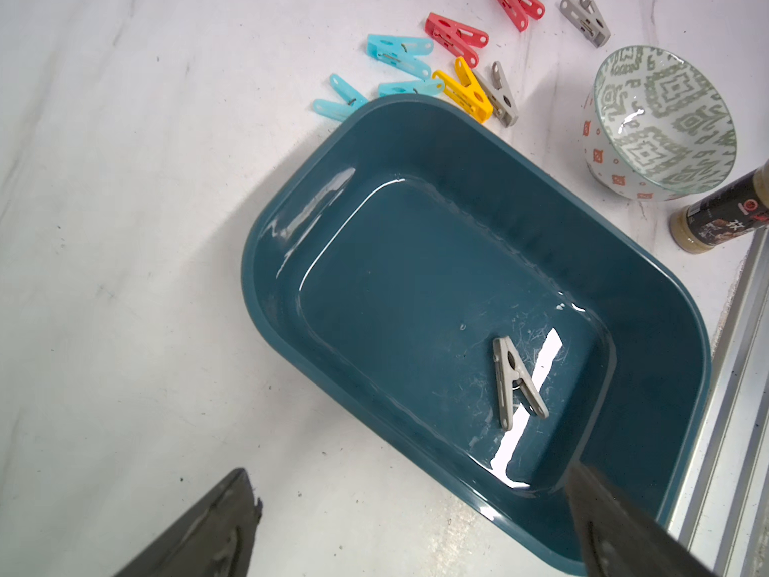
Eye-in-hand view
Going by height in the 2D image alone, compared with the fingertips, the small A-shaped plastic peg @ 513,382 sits higher.
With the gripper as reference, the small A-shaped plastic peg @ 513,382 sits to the right.
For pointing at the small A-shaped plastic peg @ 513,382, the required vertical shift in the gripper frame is down.
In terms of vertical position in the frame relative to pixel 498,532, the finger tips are further up.
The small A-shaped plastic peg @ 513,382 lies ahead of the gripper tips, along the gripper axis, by 111 mm.
